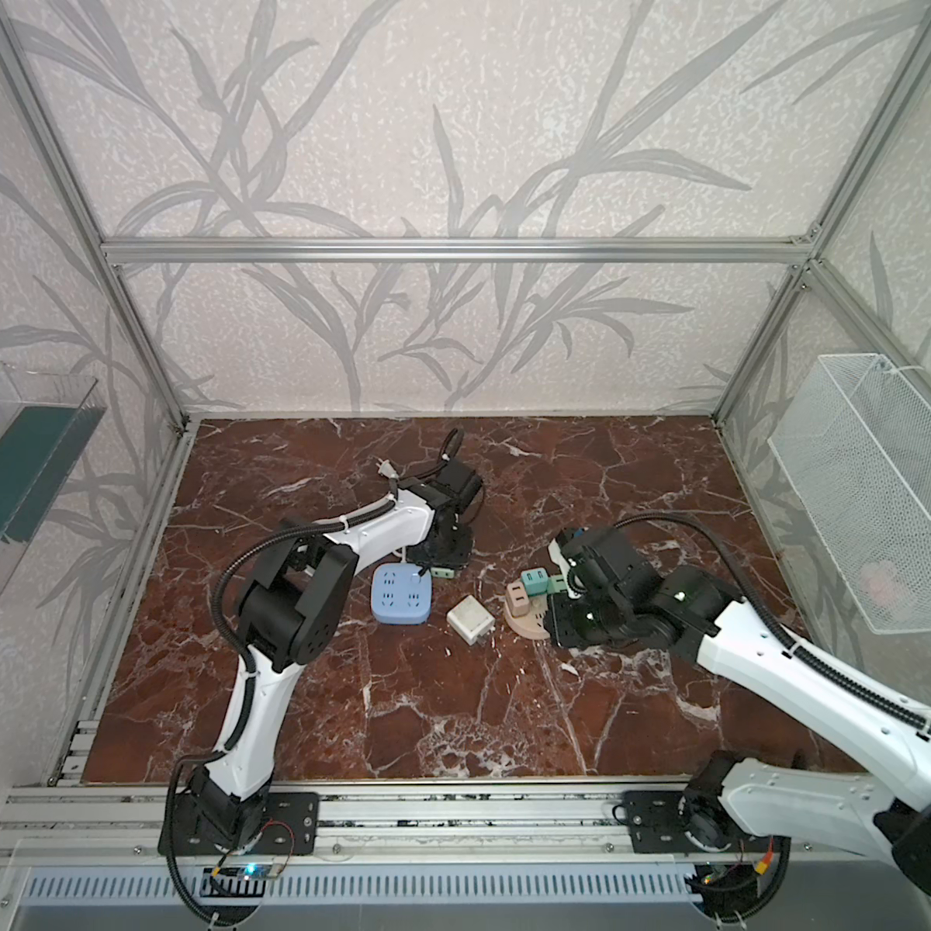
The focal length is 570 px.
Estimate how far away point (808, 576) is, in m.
1.019
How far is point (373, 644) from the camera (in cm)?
91.8
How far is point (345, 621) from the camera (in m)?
0.939
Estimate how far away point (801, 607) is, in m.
1.011
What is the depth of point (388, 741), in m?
0.824
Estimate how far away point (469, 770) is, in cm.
79.7
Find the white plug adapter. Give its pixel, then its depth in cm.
(469, 617), 91.5 cm
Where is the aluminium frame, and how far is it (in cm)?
(302, 825), 74.4 cm
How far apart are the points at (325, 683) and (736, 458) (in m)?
0.964
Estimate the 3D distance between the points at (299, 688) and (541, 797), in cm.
38.1
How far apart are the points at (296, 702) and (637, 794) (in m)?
0.496
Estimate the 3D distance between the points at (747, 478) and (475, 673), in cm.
72.9
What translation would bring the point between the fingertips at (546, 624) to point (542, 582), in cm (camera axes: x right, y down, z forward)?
1.8, -3.5, 11.3
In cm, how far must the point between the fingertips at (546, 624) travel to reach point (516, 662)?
14.2
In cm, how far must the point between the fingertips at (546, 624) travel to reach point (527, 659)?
14.2
